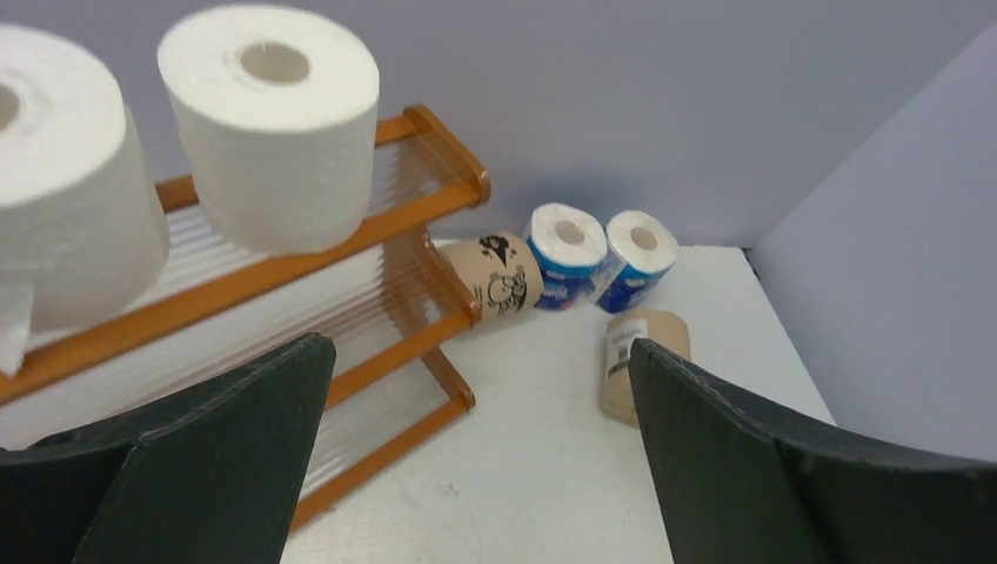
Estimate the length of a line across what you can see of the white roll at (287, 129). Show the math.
True size ≈ 9.7 cm
Edges: (180, 129), (374, 129)
Size in the image = 374 − 180 = 194 px
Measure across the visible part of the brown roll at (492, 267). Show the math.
True size ≈ 10.2 cm
Edges: (482, 236), (508, 313)
Size in the image = √((508 − 482)² + (313 − 236)²) = 81 px
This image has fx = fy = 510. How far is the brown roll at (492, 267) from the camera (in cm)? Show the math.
Distance from the camera = focal length × true size / size in the image = 510 × 10.2 / 81 = 64.2 cm
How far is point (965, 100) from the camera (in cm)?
62.9
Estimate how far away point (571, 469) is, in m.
0.599
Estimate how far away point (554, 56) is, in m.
0.537
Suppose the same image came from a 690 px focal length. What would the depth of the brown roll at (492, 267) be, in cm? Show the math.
Distance from the camera = focal length × true size / size in the image = 690 × 10.2 / 81 = 86.9 cm
